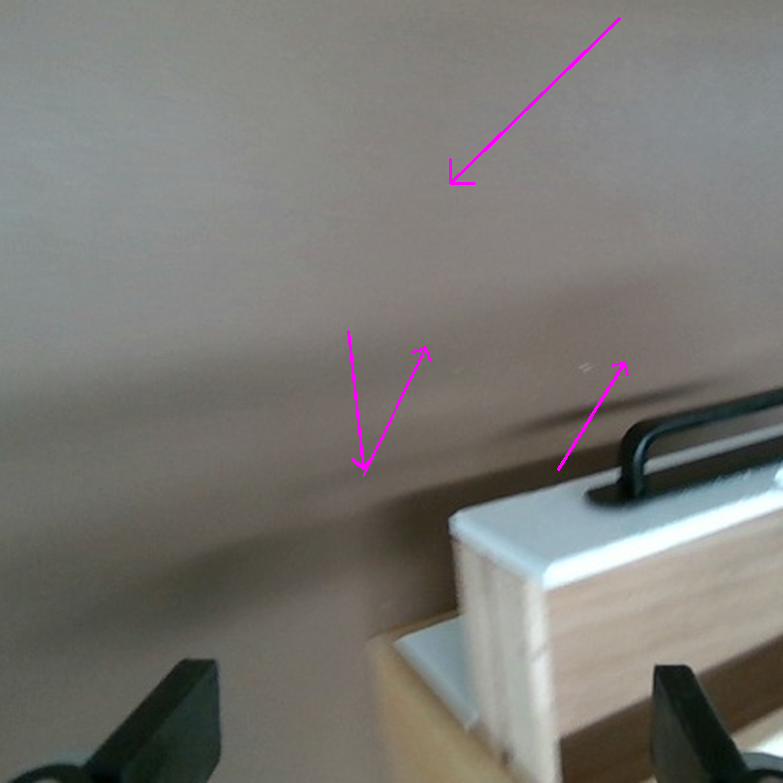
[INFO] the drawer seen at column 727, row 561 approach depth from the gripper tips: 28.4cm
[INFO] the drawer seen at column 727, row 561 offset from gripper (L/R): Right: 15.9cm
